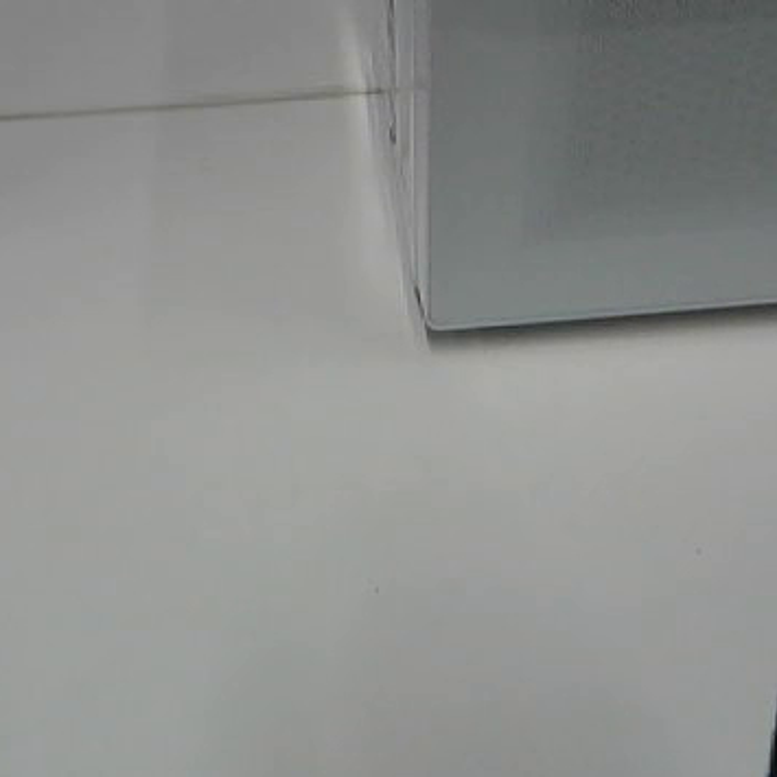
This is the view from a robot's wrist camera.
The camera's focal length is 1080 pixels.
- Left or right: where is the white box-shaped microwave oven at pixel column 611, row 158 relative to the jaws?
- Right.
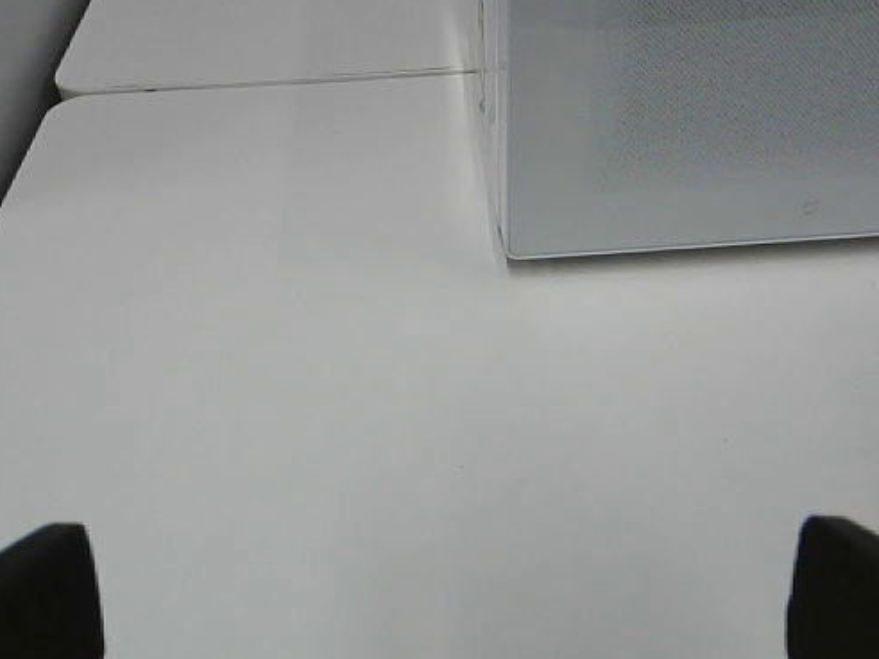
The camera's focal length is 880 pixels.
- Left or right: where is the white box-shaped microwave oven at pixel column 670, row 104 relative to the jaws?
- Right.
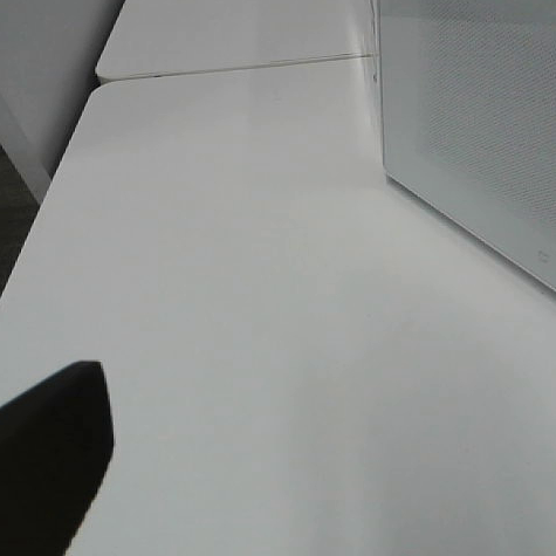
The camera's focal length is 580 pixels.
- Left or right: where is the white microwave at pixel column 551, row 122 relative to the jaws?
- Right.
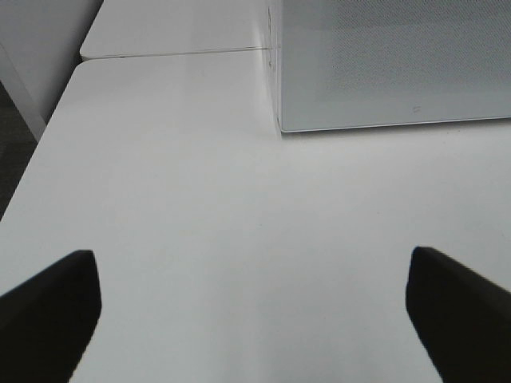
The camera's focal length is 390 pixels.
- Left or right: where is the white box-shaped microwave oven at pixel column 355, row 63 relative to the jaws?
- Right.
